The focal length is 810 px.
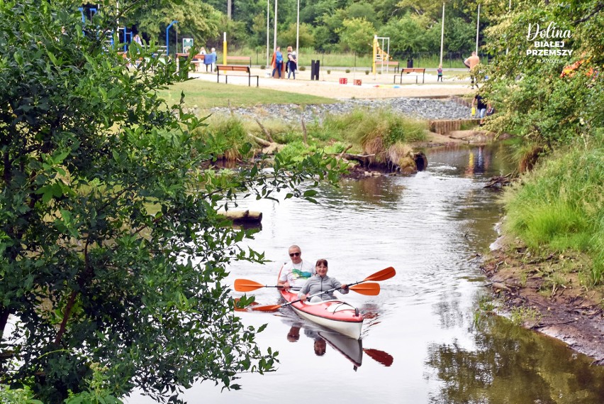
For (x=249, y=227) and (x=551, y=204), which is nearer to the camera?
(x=551, y=204)

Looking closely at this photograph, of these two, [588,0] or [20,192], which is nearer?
[20,192]

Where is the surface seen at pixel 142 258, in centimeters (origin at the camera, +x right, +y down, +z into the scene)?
(-90, 31, 452)

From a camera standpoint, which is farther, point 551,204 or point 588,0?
point 551,204

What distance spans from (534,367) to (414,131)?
16712 millimetres

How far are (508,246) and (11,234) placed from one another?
398 inches

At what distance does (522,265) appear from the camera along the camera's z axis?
40.0 feet

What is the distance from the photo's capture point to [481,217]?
1667cm

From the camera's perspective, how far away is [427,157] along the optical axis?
24922 mm

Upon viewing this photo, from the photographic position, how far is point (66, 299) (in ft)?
16.7

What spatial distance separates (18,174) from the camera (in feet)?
14.4

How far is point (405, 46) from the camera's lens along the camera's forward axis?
54781mm

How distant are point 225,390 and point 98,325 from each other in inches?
151

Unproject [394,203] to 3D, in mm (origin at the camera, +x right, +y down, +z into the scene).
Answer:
(2091, 32, 18203)

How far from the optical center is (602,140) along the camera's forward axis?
1372 centimetres

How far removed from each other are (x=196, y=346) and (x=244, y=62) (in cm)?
4521

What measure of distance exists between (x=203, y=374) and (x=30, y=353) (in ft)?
3.40

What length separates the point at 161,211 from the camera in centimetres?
487

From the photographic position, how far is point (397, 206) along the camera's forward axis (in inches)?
705

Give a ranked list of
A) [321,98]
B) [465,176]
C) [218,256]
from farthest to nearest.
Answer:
[321,98] > [465,176] > [218,256]

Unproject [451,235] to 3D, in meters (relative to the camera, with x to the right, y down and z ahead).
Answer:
(2.83, 0.63, 15.26)

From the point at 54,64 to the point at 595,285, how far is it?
8.39 meters

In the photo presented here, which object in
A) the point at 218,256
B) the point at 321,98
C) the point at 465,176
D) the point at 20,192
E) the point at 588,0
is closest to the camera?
the point at 20,192
